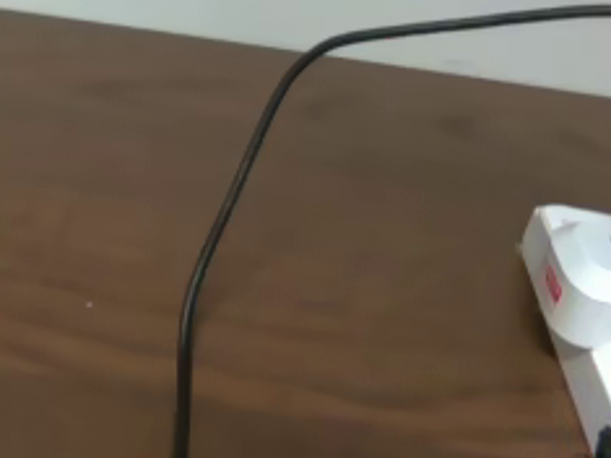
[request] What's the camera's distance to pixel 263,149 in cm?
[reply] Depth: 47.1 cm.
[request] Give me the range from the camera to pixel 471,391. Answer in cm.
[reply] 34.4 cm, roughly.
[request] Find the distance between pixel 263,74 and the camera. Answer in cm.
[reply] Somewhere near 55.0 cm.
